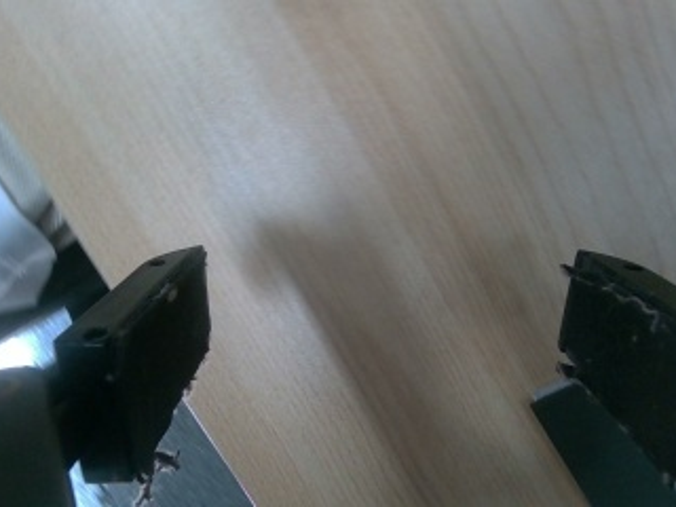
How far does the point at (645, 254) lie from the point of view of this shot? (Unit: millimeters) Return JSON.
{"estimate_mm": 109}

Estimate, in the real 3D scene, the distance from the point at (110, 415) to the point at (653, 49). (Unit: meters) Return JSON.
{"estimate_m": 0.127}

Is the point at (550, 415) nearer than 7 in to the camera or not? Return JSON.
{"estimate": true}

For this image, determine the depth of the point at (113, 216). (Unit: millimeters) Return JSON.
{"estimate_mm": 125}

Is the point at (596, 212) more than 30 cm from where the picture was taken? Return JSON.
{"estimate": false}

